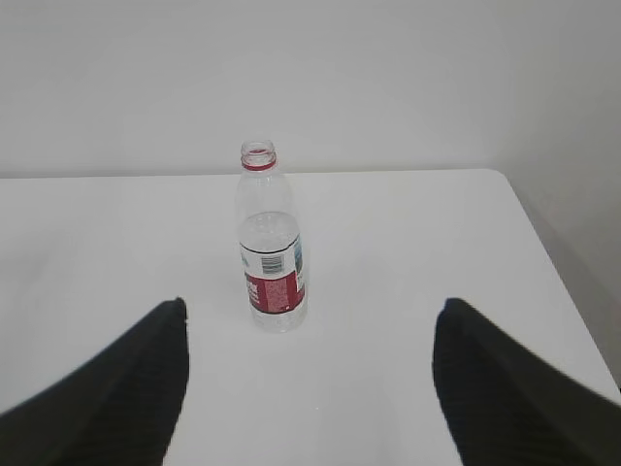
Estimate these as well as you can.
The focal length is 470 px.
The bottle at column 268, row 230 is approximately 5.9 cm in width.
